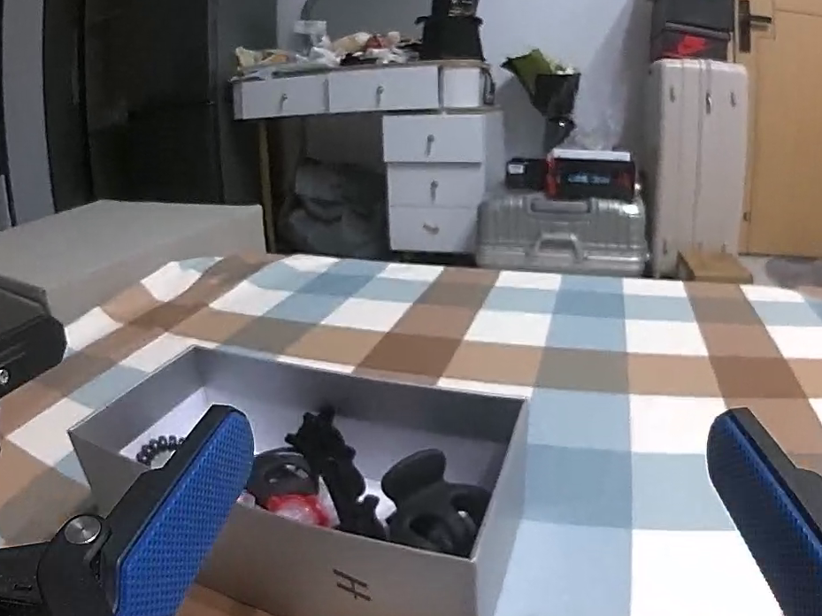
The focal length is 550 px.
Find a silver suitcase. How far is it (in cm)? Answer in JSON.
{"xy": [524, 230], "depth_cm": 149.2}
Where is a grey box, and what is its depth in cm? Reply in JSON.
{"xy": [377, 594], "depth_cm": 14.8}
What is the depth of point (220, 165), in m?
1.879
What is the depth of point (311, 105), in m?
1.756
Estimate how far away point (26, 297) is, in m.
0.401
